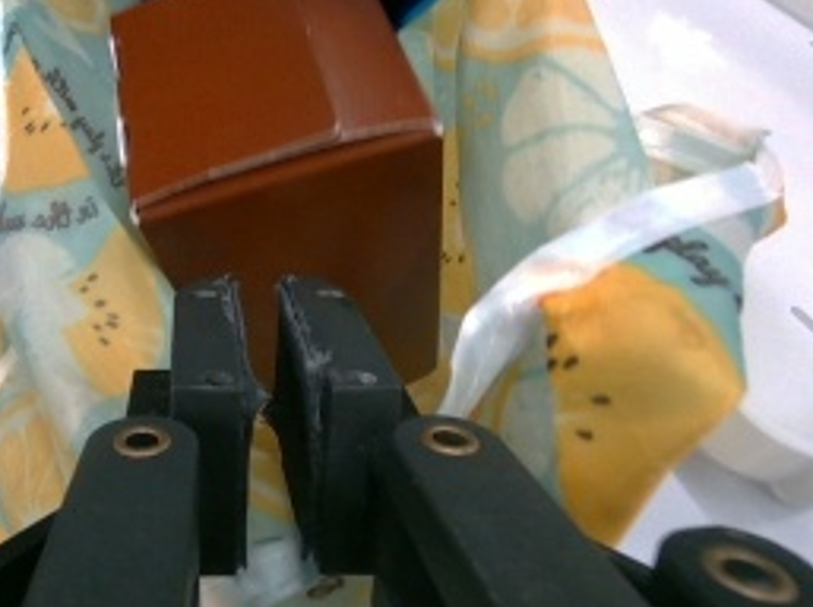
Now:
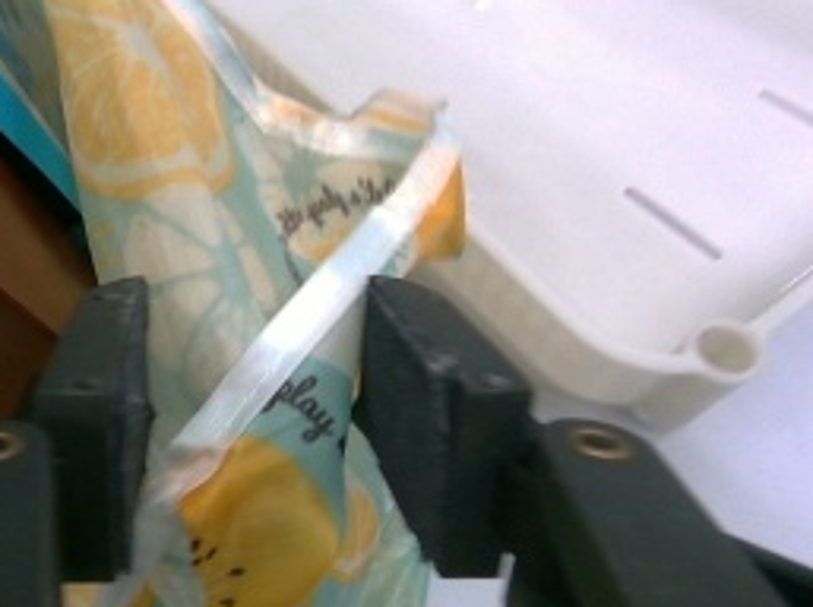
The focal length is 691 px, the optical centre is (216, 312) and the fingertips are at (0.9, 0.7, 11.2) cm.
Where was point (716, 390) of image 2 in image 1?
out of view
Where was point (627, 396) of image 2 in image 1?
[772, 473]
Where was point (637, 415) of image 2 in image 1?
[774, 491]
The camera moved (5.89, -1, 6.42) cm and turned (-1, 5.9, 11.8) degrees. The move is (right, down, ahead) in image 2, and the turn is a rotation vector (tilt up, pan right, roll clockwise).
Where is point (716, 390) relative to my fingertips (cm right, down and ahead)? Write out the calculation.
Match in image 1: out of view, so can't triangulate
Depth by eye ≈ 16.5 cm
Right of the camera ≈ 12.1 cm
Down from the camera ≈ 1.9 cm
Offset = (right, down, depth) - fingertips = (12.1, 1.9, 16.5) - (0.9, 0.7, 11.2) = (11.2, 1.2, 5.3) cm
Between the fingers? no
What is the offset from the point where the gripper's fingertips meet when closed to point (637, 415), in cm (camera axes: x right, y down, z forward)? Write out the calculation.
Match in image 1: (774, 491)
Lens distortion: small
Corrected for the turn = (774, 491) rotated by (1, -5.9, -11.8) degrees = (685, 364)
Disparity in y = 364 - 415 = -51 px
Pixels from centre = 364 - 312 = 52 px
Depth = (focal length · move down - pixels from centre · move ahead) / disparity = (691 · (-1) - 52 · 6.42) / (-51) = (-691 - 333.84) / (-51) = -1024.84 / (-51) = 20.1 cm
Right of the camera = (x - centre x) · depth / focal length = (637 - 216) · 20.1 / 691 = 12.2 cm
Down from the camera = (y - centre y) · depth / focal length = (415 - 312) · 20.1 / 691 = 3.0 cm
Offset = (right, down, depth) - fingertips = (12.2, 3.0, 20.1) - (0.9, 0.7, 11.2) = (11.3, 2.3, 8.9) cm
Between the fingers? no
